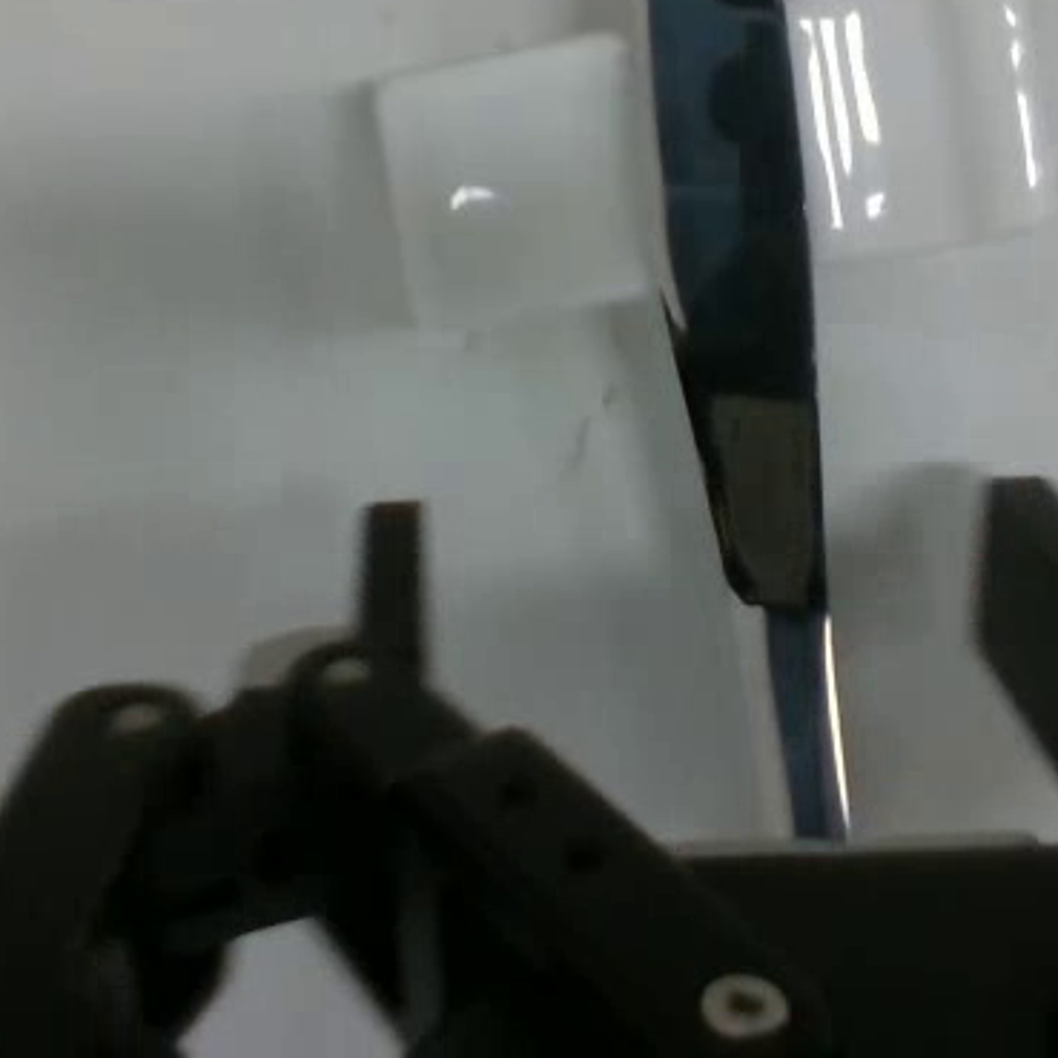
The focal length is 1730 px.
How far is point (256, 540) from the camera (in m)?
0.231
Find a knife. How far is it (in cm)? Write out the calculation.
Position in the image: (729, 170)
Endpoints: (672, 268), (809, 256)
Span in the image = √((809 - 672)² + (268 - 256)²) = 138 px
Physical span ≈ 1.5 cm
Distance from the camera = focal length × physical span / span in the image = 1730 × 1.5 / 138 = 18.8 cm
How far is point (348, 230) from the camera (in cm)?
22.3
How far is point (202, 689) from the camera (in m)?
0.236
